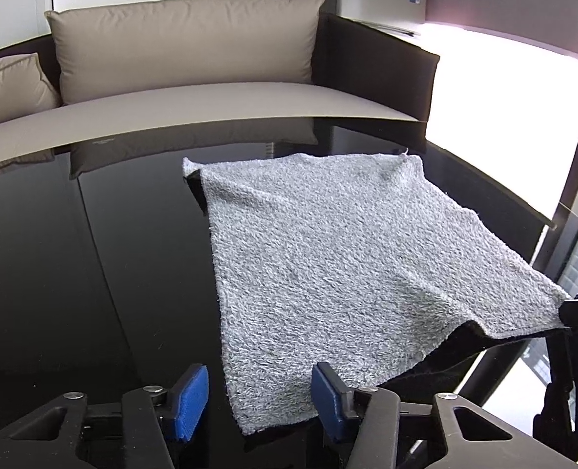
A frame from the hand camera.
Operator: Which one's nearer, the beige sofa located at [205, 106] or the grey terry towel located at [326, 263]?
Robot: the grey terry towel
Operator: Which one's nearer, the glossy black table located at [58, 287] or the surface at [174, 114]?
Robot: the glossy black table located at [58, 287]
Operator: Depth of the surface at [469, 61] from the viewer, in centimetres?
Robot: 129 cm
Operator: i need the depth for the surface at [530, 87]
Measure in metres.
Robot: 1.05 m
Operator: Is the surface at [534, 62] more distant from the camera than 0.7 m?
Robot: yes
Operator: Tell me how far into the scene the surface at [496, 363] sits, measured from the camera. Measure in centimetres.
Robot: 18 cm
